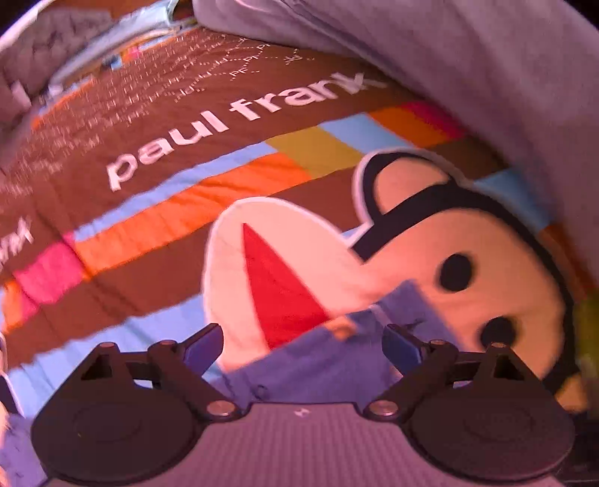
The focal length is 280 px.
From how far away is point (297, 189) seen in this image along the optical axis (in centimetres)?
24.5

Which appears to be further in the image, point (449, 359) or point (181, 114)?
point (181, 114)

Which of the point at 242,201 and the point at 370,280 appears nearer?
the point at 370,280

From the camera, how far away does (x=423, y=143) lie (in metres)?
0.264

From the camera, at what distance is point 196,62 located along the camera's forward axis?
0.463m

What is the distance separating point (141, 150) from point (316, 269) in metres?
0.298

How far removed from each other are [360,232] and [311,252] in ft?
0.142

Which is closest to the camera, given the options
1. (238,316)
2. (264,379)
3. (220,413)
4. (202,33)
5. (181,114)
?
(220,413)

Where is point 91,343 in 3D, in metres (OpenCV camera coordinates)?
(-0.189, 0.076, 0.186)

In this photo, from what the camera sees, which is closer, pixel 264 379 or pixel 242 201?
pixel 264 379

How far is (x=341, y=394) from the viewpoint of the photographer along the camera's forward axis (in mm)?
157

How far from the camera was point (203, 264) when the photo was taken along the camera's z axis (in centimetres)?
21.8

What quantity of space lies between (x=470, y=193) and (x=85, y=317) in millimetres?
389

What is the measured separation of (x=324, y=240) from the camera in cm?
21.8

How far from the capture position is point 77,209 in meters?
0.275

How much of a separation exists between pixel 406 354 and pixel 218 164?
0.258 meters

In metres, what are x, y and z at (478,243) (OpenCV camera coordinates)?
(0.151, -0.013, 0.205)

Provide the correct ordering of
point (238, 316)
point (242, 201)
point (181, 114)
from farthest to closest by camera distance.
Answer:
point (181, 114), point (242, 201), point (238, 316)

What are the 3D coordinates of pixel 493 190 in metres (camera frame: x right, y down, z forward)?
(0.195, -0.070, 0.228)

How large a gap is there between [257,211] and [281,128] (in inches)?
4.83

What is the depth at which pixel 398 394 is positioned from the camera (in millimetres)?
64

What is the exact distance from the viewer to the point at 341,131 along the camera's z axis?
0.282 m

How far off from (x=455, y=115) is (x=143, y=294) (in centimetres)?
38.6
